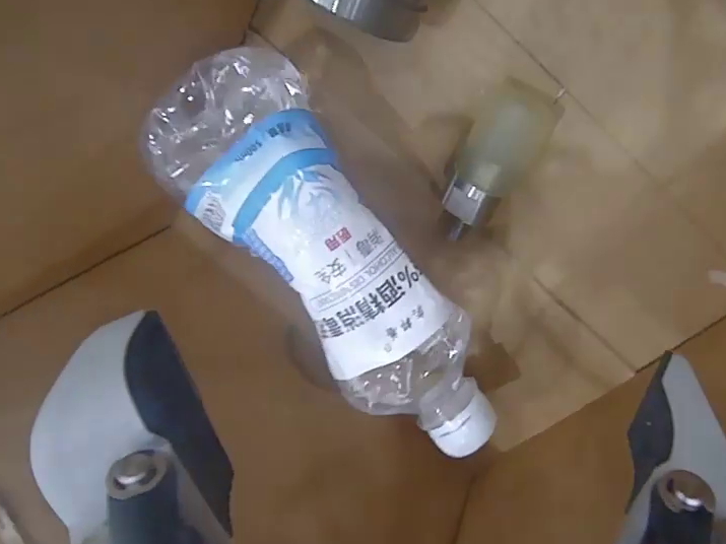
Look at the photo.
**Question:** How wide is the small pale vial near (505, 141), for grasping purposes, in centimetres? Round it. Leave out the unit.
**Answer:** 3

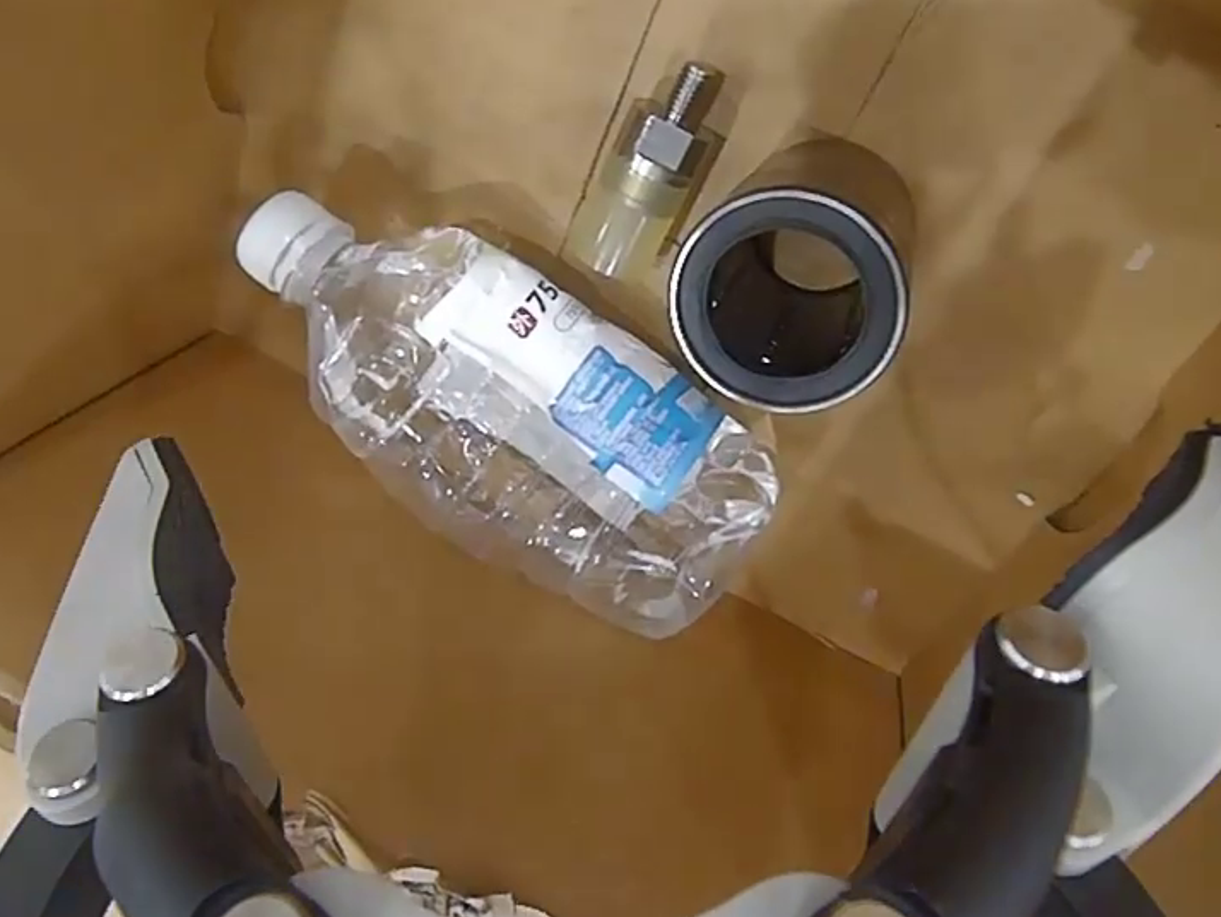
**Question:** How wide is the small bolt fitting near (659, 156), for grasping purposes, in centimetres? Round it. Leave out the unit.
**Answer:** 3

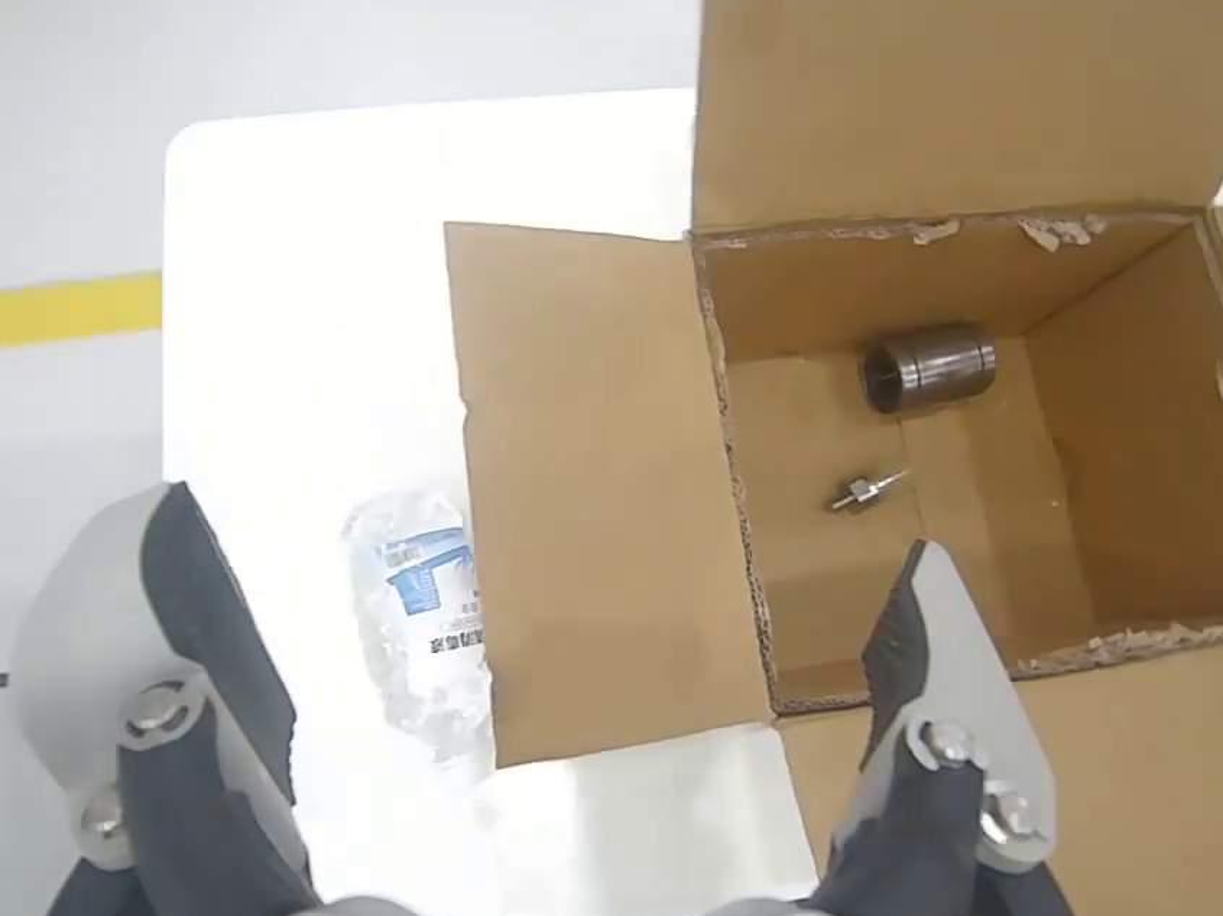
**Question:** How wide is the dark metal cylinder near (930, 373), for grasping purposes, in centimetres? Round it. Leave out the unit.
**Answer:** 5

